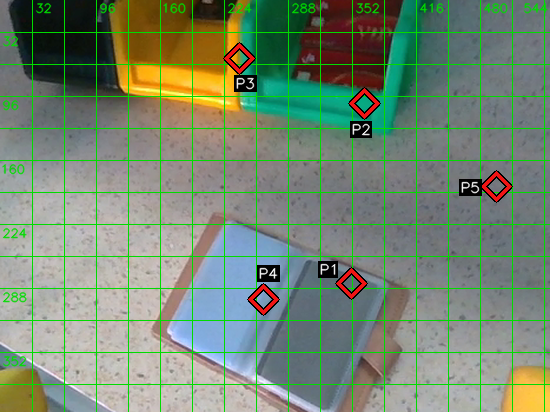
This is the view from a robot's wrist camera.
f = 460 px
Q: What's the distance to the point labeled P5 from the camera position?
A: about 32 cm
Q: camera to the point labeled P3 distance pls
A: about 35 cm
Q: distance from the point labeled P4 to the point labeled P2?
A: about 16 cm
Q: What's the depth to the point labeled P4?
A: about 32 cm
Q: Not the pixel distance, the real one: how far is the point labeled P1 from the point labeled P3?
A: about 19 cm
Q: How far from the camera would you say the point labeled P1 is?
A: about 31 cm
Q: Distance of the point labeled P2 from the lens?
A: about 33 cm
